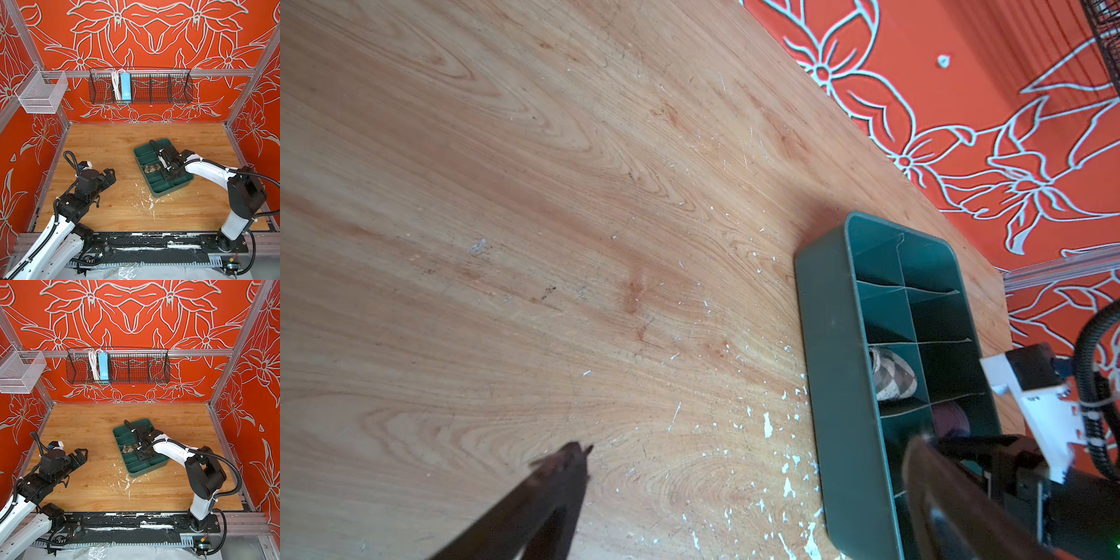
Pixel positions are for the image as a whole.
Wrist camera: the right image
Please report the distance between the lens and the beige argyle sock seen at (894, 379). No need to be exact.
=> 0.32 m.
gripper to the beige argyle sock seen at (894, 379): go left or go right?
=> Confirmed: right.
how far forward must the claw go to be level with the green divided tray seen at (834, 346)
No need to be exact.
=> 0.19 m or so.
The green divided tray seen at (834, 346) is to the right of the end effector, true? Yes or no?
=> Yes.
